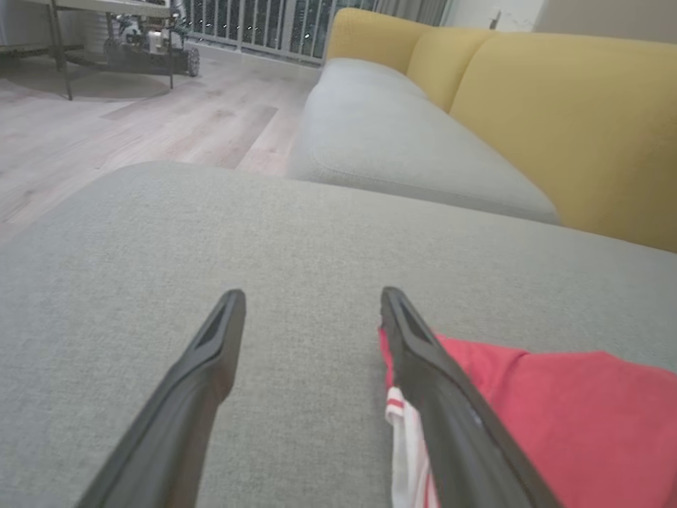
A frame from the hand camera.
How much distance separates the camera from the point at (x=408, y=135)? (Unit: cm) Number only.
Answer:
87.4
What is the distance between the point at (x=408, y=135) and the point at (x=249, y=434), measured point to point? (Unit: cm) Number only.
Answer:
82.5
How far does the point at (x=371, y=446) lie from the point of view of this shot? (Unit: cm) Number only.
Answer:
19.1
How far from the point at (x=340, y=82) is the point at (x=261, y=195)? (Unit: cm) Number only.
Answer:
122.6
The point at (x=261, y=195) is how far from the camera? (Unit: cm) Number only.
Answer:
40.8
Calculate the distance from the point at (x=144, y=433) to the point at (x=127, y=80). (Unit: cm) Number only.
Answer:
282.4
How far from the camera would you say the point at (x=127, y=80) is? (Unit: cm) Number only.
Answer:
221.1
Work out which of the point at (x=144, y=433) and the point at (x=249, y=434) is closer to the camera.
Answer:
point at (x=144, y=433)
